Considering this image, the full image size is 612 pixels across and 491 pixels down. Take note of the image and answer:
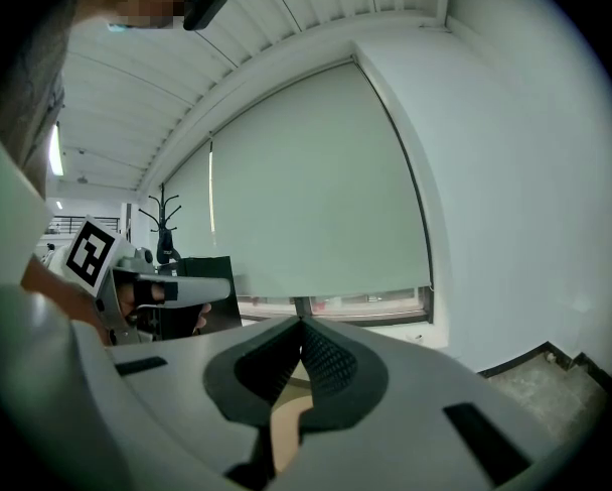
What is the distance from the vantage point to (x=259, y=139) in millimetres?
1146

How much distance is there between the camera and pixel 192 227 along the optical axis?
1574mm

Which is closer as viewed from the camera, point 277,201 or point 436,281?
point 436,281

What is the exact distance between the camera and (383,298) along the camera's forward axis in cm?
109.7

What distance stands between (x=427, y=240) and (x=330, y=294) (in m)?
0.675

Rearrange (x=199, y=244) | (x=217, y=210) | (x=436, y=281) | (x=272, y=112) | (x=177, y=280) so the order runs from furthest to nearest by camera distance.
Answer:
(x=199, y=244)
(x=217, y=210)
(x=272, y=112)
(x=436, y=281)
(x=177, y=280)

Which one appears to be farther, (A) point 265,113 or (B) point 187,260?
(A) point 265,113

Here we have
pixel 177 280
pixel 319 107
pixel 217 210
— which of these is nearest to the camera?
pixel 177 280

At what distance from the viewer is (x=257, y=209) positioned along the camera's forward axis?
116.4 cm

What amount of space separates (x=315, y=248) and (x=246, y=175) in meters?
0.880

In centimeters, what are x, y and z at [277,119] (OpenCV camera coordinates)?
(-24.5, -107.6, 107.2)

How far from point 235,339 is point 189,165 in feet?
8.085

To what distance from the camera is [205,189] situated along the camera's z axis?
144.8 cm

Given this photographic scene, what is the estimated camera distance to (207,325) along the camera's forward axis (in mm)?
768

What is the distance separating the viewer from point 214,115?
124.2cm

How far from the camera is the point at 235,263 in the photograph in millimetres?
1286

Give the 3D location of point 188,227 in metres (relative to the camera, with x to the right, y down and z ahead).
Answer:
(-1.456, -0.223, 1.615)

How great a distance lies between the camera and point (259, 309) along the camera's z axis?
153.6cm

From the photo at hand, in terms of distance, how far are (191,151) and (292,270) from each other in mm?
2148

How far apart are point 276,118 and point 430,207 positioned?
1.340 meters

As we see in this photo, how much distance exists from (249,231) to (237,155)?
76.0cm

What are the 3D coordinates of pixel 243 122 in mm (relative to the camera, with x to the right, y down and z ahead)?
(-637, -1244, 1229)

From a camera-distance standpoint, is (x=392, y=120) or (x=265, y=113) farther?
(x=265, y=113)
